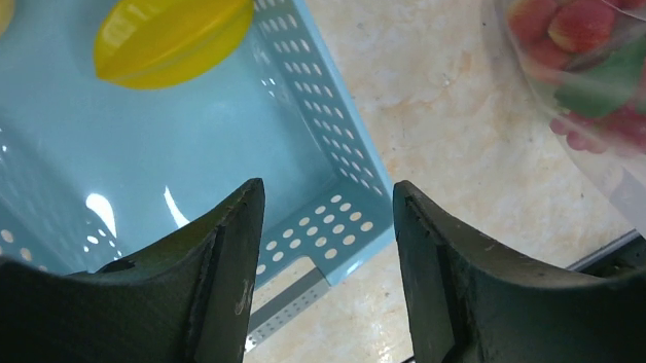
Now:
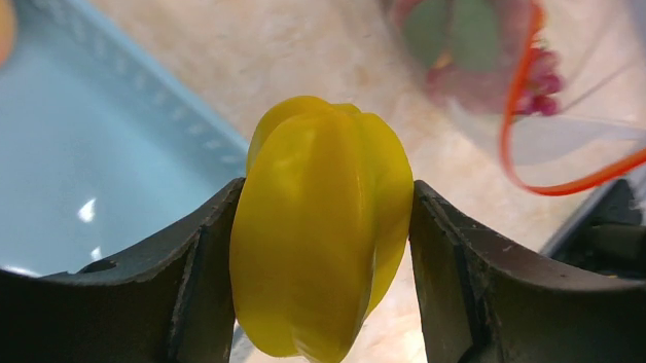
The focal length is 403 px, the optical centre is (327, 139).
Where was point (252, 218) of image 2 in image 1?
moved
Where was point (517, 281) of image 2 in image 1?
on the gripper
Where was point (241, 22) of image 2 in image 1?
out of view
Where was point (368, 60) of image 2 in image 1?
[477, 48]
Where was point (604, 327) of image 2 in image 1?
on the gripper
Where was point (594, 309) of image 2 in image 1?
on the gripper
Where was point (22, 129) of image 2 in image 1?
hidden
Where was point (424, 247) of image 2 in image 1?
on the gripper
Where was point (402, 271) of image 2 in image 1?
hidden
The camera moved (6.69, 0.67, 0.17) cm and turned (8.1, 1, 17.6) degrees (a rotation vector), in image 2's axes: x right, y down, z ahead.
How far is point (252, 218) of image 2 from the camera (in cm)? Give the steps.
Same point in image 1: it moved, so can't triangulate
Estimated depth ≈ 11.1 cm
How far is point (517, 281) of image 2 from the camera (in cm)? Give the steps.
Same point in image 1: it moves with the camera, so can't triangulate
Estimated depth ≈ 6.0 cm
